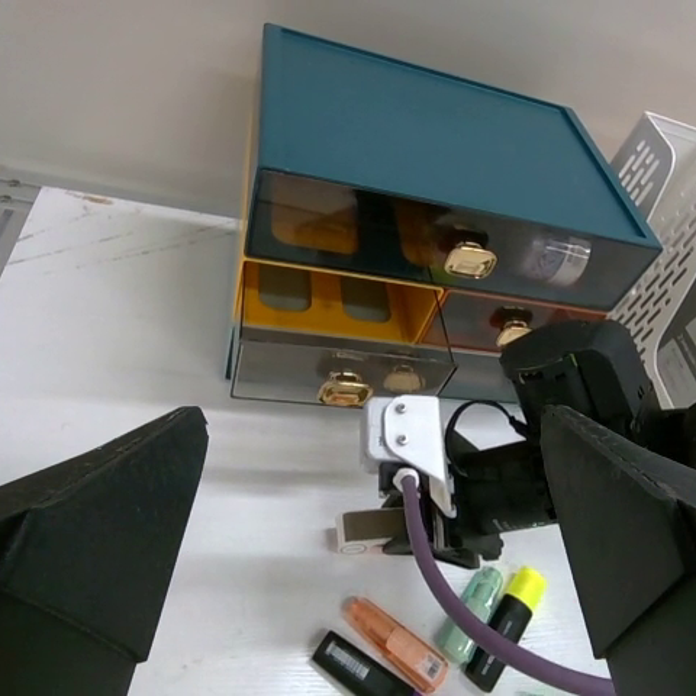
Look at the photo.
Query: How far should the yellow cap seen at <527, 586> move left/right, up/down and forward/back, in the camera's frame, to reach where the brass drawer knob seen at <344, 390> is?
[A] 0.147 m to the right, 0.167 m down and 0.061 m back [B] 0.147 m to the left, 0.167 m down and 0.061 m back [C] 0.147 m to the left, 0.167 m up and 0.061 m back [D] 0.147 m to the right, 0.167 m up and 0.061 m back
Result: C
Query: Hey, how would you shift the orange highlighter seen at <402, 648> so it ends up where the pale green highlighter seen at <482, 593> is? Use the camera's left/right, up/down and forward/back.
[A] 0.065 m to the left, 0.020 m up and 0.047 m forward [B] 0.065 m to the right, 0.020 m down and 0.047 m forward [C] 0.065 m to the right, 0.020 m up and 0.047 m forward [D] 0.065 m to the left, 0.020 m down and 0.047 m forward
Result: C
